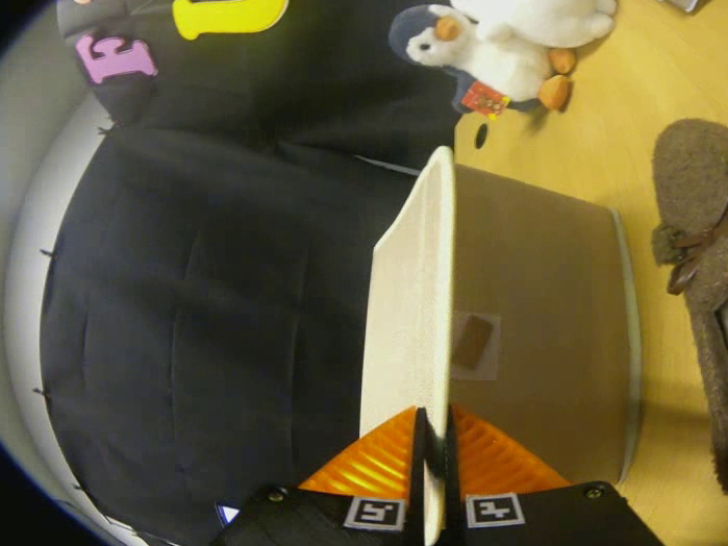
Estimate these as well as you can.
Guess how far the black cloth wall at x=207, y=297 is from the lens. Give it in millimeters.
898
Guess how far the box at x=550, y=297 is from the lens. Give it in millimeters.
174
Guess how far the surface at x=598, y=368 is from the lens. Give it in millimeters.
168
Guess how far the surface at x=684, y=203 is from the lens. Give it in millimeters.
108
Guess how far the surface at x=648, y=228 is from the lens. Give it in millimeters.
186
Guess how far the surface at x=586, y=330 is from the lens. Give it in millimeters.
173
